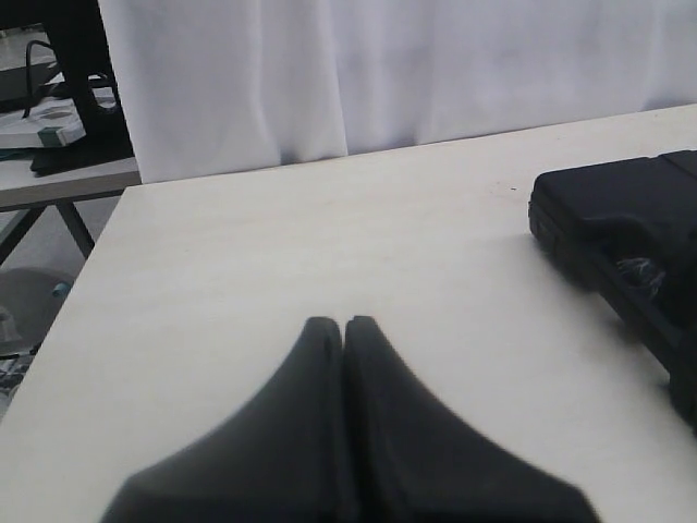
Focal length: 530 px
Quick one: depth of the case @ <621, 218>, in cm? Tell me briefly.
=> The estimated depth of the case @ <621, 218> from the camera is 38.7 cm.
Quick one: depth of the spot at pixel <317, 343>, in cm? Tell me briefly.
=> The estimated depth of the spot at pixel <317, 343> from the camera is 10.0 cm.
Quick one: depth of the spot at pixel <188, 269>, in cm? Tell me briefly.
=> The estimated depth of the spot at pixel <188, 269> from the camera is 50.7 cm.
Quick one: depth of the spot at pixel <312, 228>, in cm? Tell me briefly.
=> The estimated depth of the spot at pixel <312, 228> from the camera is 54.9 cm.
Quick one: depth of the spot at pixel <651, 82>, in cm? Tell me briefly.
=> The estimated depth of the spot at pixel <651, 82> from the camera is 69.6 cm.
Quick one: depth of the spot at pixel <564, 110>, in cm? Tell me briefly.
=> The estimated depth of the spot at pixel <564, 110> from the camera is 69.9 cm.
